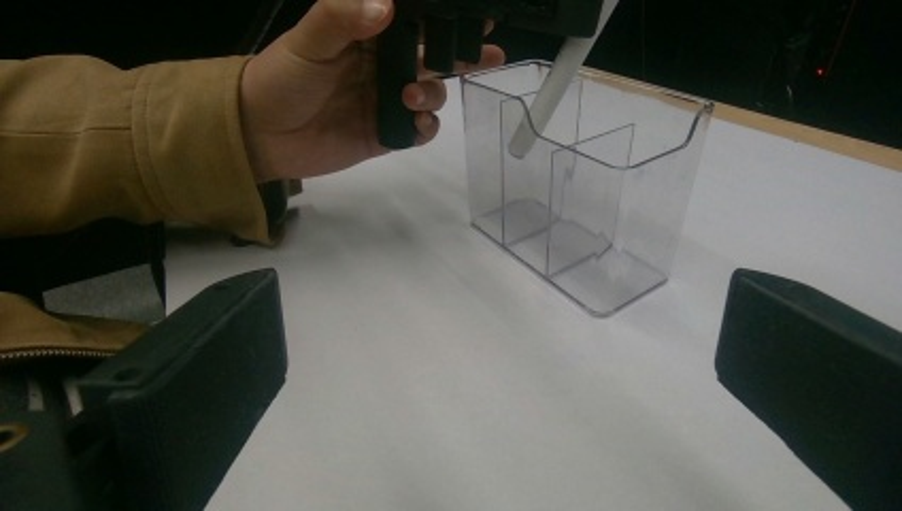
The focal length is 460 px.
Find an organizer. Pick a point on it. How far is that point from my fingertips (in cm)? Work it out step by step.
Where the fingertips would meet: at (486, 291), depth ≈ 11.2 cm
Organizer: at (577, 205), depth ≈ 22.3 cm
Ahead = object depth - fingertip depth = 22.3 - 11.2 = 11.1 cm
Right of the fingertips ≈ 5.3 cm
Down from the fingertips ≈ -3.3 cm
Straight-line distance = √(ahead² + right² + down²) = √(11.1² + 5.3² + (-3.3)²) = 12.7 cm
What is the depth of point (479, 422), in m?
0.198
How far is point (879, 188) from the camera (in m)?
0.329
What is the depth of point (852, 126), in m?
1.745
